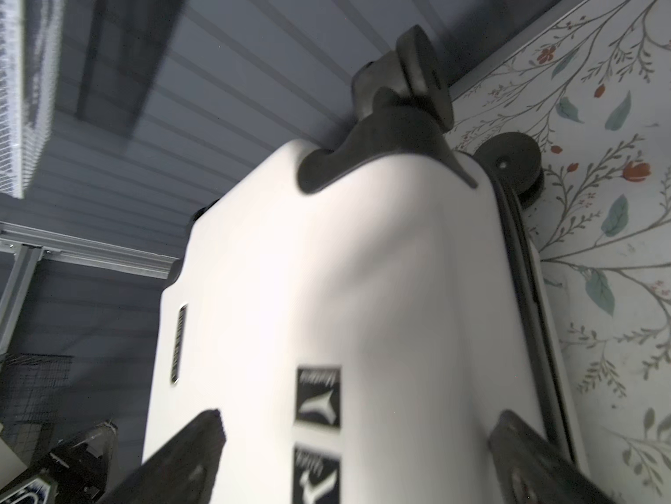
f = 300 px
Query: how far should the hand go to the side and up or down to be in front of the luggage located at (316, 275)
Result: left 1.8 centimeters / up 1.8 centimeters
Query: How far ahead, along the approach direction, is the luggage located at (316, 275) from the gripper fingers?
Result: 5.9 centimeters
